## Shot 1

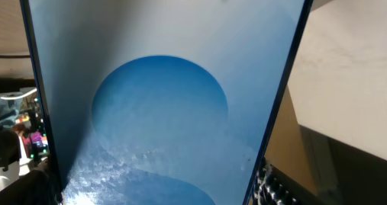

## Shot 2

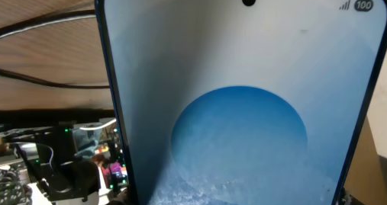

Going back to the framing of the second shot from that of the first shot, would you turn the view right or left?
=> left
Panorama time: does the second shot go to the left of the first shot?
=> yes
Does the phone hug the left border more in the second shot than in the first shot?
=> no
